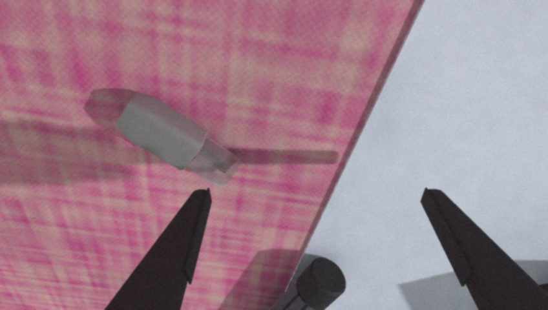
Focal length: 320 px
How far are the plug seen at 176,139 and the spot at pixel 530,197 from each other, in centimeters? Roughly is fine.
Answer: approx. 13 cm
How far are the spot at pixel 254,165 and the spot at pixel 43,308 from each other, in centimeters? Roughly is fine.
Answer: approx. 17 cm
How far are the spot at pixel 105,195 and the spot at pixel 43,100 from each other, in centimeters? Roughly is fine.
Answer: approx. 4 cm
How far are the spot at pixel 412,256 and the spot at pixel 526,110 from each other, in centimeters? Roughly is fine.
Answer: approx. 8 cm
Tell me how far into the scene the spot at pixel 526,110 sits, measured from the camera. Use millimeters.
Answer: approx. 100 mm
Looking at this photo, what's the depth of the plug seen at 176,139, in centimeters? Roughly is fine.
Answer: approx. 10 cm
